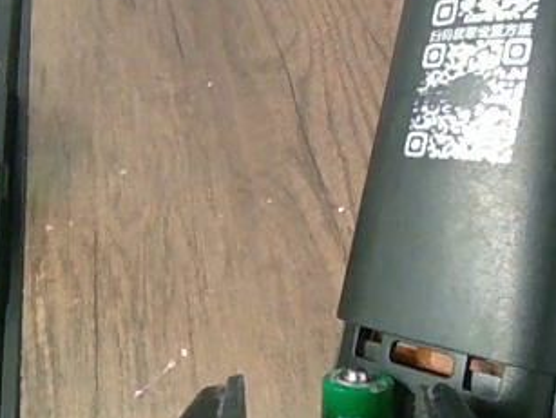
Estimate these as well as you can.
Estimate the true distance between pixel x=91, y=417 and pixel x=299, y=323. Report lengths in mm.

111 mm.

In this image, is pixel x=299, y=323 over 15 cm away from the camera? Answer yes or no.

Yes.

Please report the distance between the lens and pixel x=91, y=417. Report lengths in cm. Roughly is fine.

36 cm.

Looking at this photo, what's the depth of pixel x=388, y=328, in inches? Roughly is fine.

4 in.

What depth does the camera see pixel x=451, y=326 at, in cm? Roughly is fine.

10 cm.

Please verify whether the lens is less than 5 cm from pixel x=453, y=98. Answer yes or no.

No.

